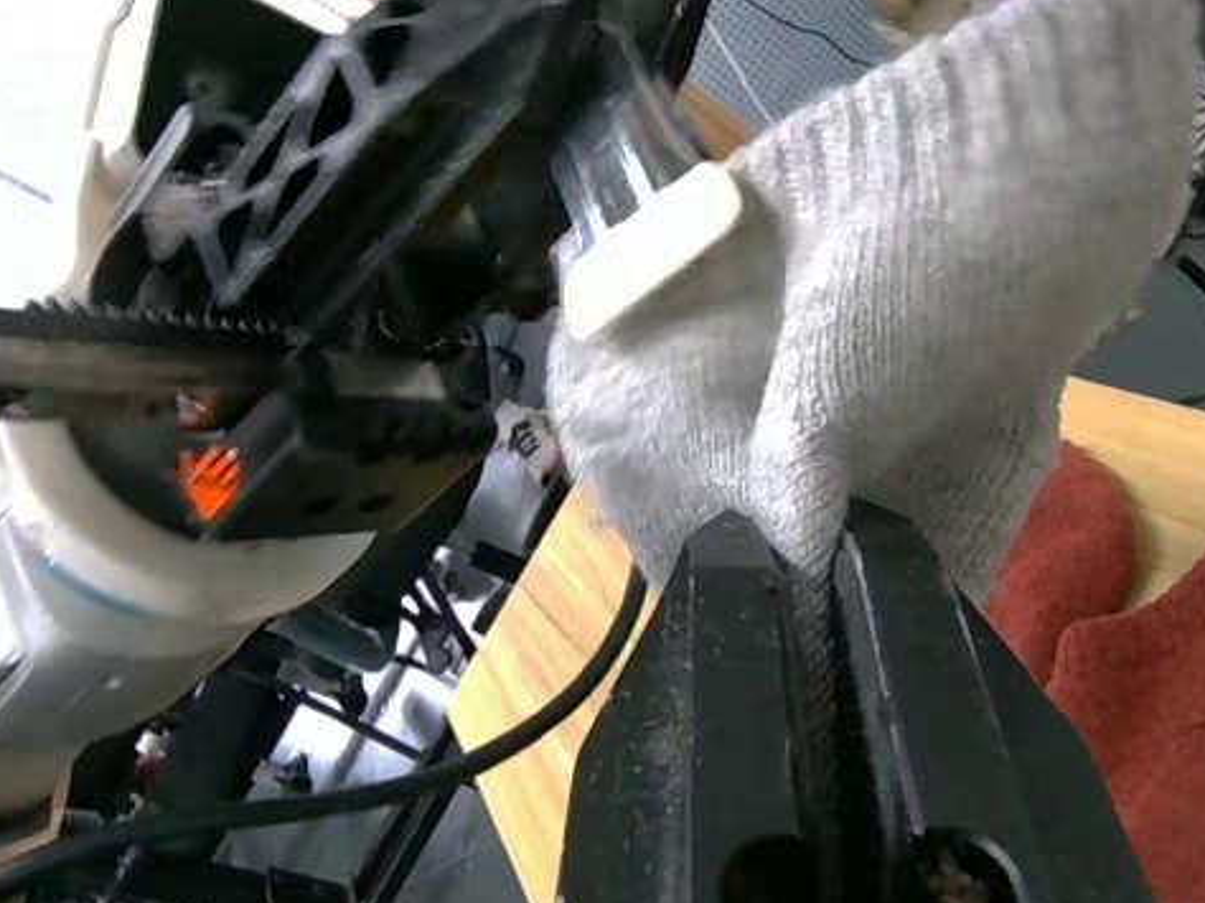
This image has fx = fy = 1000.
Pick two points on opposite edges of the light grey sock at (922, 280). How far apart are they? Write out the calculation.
Real size ≈ 3.9 cm
Edge pixels: (772, 130), (1056, 414)
Apparent size = √((1056 - 772)² + (414 - 130)²) = 402 px
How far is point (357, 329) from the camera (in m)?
0.137
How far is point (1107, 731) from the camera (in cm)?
28.8
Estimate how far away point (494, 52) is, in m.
0.105
